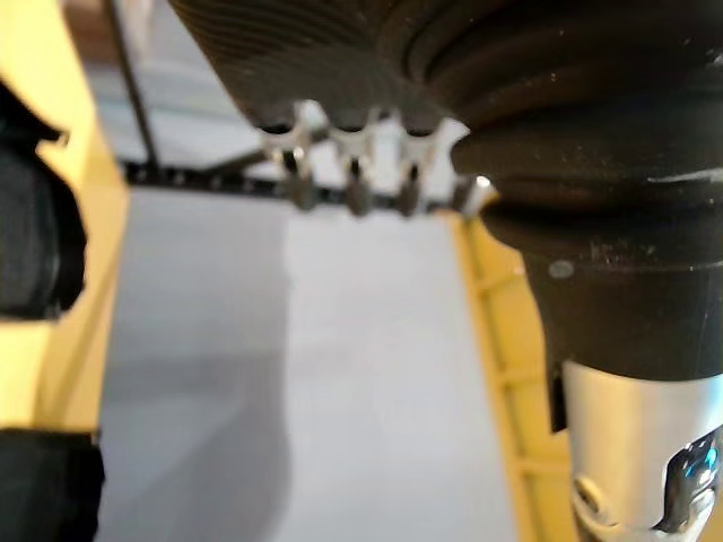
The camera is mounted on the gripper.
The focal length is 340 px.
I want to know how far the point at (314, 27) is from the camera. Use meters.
0.068m
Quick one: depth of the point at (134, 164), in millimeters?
581mm
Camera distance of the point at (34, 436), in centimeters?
27.7cm
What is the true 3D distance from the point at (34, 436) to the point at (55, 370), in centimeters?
9.7cm
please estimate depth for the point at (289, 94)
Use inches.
3.7in
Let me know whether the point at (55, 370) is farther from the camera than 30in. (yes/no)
no
